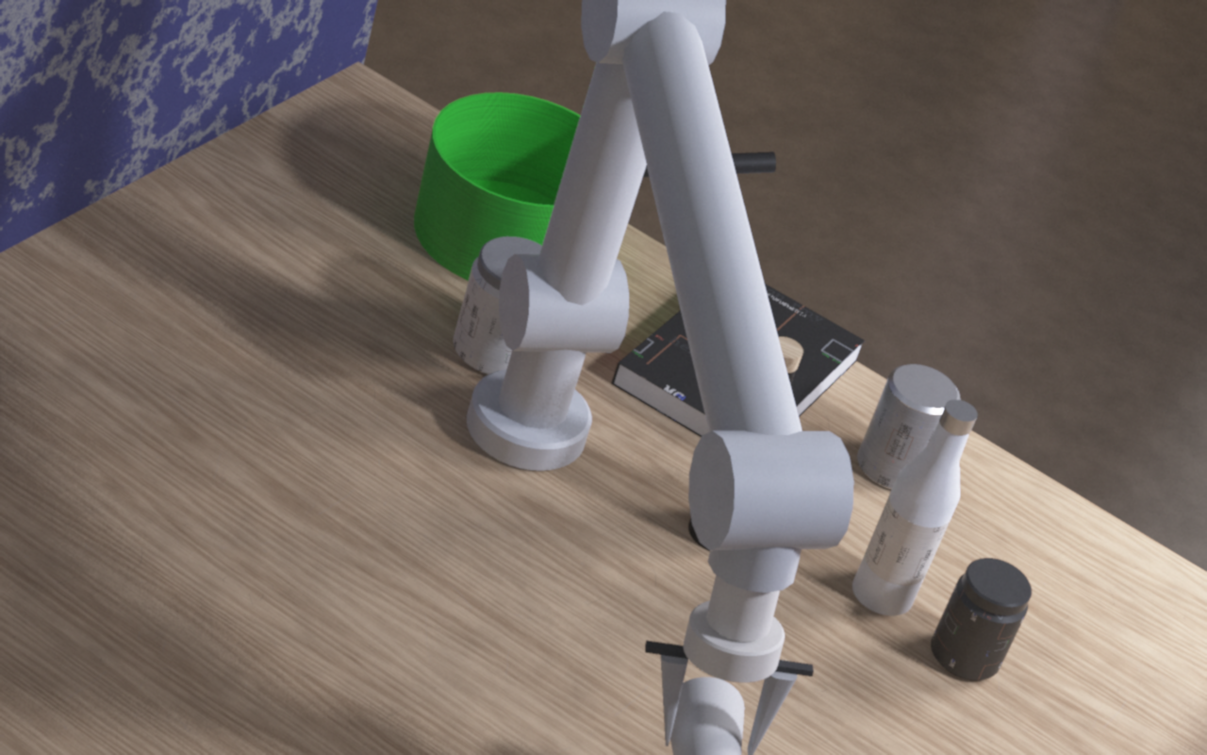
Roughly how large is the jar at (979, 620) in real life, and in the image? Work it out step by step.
Real span ~ 11.4 cm
Opposite edges: (955, 673), (1008, 562)
Apparent span = sqrt((1008 - 955)**2 + (673 - 562)**2) = 123 px
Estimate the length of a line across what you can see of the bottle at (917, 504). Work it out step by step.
Real span ~ 5.9 cm
Opposite edges: (890, 493), (950, 519)
Apparent span = sqrt((950 - 890)**2 + (519 - 493)**2) = 65 px
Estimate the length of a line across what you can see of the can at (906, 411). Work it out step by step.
Real span ~ 12.4 cm
Opposite edges: (864, 471), (936, 370)
Apparent span = sqrt((936 - 864)**2 + (471 - 370)**2) = 124 px
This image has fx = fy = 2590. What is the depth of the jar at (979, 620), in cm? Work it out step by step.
Depth = focal length * real span / apparent span = 2590 * 11.4 / 123 = 240.0 cm
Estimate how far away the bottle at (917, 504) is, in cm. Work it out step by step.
Depth = focal length * real span / apparent span = 2590 * 5.9 / 65 = 235.1 cm
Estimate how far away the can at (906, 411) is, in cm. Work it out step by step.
Depth = focal length * real span / apparent span = 2590 * 12.4 / 124 = 259.0 cm
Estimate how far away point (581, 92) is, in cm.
424.2
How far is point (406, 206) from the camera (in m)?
2.75
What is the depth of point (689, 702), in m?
2.09
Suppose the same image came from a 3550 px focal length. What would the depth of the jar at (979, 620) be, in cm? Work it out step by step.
Depth = focal length * real span / apparent span = 3550 * 11.4 / 123 = 329.0 cm
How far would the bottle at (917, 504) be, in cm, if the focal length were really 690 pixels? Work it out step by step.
Depth = focal length * real span / apparent span = 690 * 5.9 / 65 = 62.6 cm
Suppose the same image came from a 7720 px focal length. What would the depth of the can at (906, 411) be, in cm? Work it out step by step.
Depth = focal length * real span / apparent span = 7720 * 12.4 / 124 = 772.0 cm
